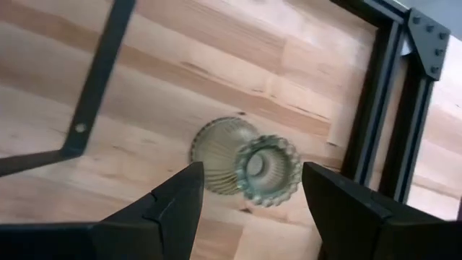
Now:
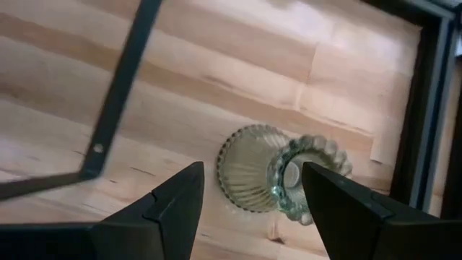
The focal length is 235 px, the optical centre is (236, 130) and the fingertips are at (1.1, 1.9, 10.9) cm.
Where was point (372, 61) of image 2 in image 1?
[334, 55]
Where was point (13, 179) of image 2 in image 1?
out of view
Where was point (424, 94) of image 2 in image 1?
[373, 88]
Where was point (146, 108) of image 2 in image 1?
[127, 91]
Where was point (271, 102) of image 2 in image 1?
[244, 89]
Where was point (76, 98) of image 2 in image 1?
[56, 78]
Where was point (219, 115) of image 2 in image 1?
[196, 100]
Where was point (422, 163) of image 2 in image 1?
[367, 146]
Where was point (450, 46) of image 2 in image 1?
[397, 47]
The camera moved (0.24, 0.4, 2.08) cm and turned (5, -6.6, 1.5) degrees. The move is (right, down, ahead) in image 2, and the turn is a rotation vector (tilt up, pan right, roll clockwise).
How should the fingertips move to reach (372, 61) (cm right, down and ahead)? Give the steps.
In image 1: (334, 55)
Lens distortion: small
Corrected for the turn = (334, 55) rotated by (-5, 6.6, -1.5) degrees = (363, 71)
Disparity in y = 71 − 61 = 10 px
Pixels from centre = 71 − 130 = -59 px
Depth = (focal length × move down − pixels from centre × move ahead) ÷ disparity = (235 × 0.4 − (-59) × 2.08) ÷ 10 = (94 − (-122.72)) ÷ 10 = 216.72 ÷ 10 = 21.7 cm
Right of the camera ≈ 12.7 cm
Down from the camera ≈ -6.5 cm
Offset = (right, down, depth) − fingertips = (12.7, -6.5, 21.7) − (1.1, 1.9, 10.9) = (11.6, -8.4, 10.8) cm
Between the fingers? no
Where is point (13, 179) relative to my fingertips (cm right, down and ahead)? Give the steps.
In image 1: out of view, so can't triangulate
Depth ≈ 15.9 cm
Right of the camera ≈ -15.3 cm
Down from the camera ≈ 3.3 cm
Offset = (right, down, depth) − fingertips = (-15.3, 3.3, 15.9) − (1.1, 1.9, 10.9) = (-16.4, 1.4, 5.0) cm
Between the fingers? no
